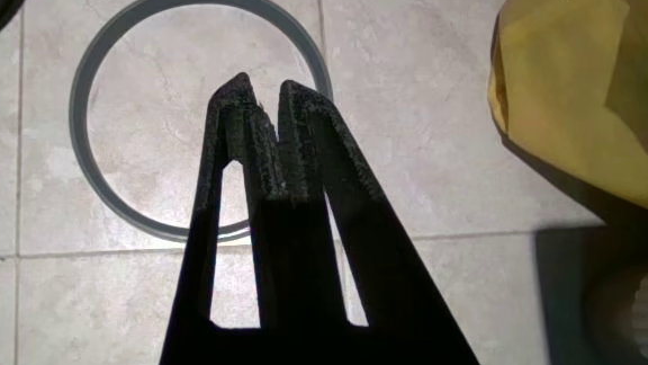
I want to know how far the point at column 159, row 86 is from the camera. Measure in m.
0.675 meters.
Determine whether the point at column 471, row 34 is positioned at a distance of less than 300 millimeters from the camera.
No.
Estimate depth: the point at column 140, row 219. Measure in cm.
65.4 centimeters.
